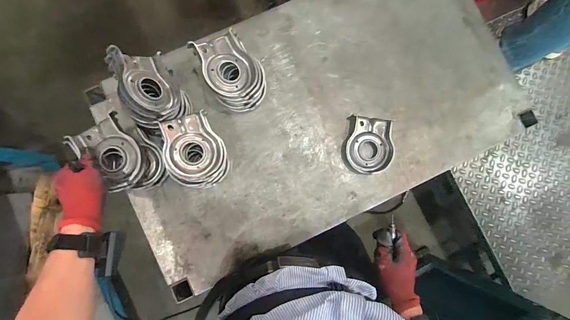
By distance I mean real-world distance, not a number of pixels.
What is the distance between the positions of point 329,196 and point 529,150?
1.00 m

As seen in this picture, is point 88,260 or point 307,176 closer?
point 88,260

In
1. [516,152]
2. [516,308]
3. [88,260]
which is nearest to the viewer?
[88,260]

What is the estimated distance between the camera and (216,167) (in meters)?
0.52

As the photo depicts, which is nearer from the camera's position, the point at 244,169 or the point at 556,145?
the point at 244,169

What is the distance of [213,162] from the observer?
52.4 centimetres

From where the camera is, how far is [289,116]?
606mm

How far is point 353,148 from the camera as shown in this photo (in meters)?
0.60

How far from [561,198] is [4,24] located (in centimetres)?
246.3

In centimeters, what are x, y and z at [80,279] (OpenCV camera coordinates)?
(-27.6, 16.2, 36.5)

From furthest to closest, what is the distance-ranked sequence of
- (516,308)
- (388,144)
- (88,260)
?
1. (516,308)
2. (388,144)
3. (88,260)

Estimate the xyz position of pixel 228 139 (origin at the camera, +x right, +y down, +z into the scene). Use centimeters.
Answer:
(-12.3, -4.5, 59.0)

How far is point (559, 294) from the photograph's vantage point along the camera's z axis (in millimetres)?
969

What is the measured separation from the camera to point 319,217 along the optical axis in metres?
0.59

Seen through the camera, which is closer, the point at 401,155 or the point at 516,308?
the point at 401,155

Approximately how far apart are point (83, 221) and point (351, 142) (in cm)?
50.6

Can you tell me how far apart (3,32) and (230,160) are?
141.4cm

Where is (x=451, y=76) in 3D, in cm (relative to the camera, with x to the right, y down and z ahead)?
(40.0, -20.1, 64.9)

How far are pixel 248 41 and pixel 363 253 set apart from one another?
2.116 feet

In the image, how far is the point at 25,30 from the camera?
1.22 meters

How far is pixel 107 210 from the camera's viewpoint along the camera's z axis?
1.26m

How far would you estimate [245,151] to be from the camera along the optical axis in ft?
1.95

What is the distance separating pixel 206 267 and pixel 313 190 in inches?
10.99
